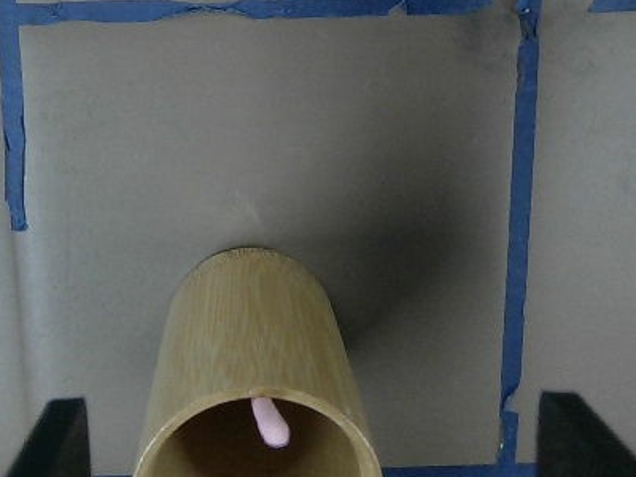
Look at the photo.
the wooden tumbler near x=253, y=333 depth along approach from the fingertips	105 millimetres.
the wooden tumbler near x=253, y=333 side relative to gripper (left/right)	Left.
